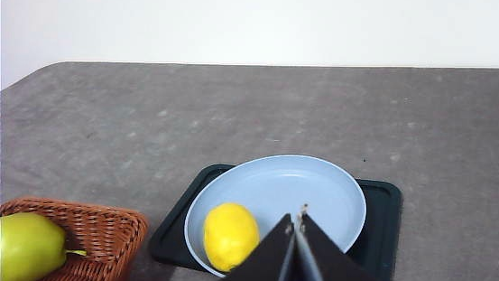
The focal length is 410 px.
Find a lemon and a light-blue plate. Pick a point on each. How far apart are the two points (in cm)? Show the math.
Lemon: at (231, 229), depth ≈ 39.3 cm
Light-blue plate: at (272, 185), depth ≈ 51.1 cm
Offset across the image ≈ 4.4 cm
Depth offset = 51.1 - 39.3 = 11.8 cm
Distance = √(offset across the image² + depth offset²) = √(4.4² + 11.8²) = 12.6 cm
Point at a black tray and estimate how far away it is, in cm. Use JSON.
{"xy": [374, 250], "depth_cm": 42.1}
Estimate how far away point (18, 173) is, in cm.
61.7
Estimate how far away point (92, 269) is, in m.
0.439
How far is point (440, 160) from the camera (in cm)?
53.7
